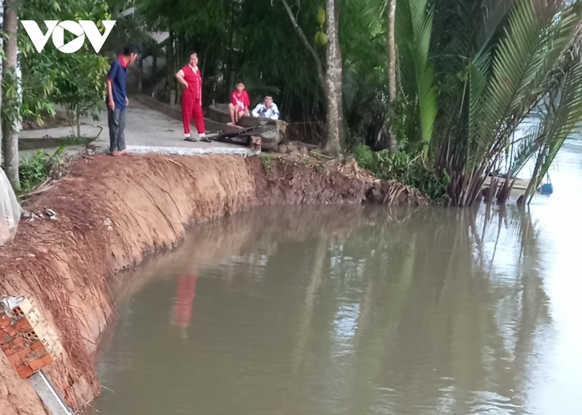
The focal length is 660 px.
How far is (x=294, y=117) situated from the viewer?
13586 millimetres

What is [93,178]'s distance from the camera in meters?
6.81

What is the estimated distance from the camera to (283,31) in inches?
478

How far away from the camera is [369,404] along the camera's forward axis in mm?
4473

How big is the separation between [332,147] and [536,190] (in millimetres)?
4212

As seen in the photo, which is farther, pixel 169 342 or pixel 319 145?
pixel 319 145

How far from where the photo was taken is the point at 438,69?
11430 millimetres

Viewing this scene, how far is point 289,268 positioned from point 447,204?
4869 millimetres

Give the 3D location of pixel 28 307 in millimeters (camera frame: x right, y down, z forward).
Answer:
(-1322, 504, 3334)

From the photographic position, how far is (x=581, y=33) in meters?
10.3

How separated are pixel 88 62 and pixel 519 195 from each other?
890 centimetres

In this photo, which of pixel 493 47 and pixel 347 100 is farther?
pixel 347 100

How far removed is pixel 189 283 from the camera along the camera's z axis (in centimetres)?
657

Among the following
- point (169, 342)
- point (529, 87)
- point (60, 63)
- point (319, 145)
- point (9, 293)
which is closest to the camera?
point (9, 293)

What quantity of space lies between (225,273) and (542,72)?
625cm

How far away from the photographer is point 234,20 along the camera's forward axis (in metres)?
12.3

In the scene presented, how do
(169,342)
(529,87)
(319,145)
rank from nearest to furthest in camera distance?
1. (169,342)
2. (529,87)
3. (319,145)

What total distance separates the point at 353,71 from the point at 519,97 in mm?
4022

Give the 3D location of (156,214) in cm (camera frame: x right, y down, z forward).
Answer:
(-153, 8, 755)

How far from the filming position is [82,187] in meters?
6.49

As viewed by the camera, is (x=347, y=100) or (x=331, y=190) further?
(x=347, y=100)

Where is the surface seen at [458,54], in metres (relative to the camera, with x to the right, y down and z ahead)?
(2.84, -2.59, 11.19)

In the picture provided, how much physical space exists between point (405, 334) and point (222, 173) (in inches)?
176
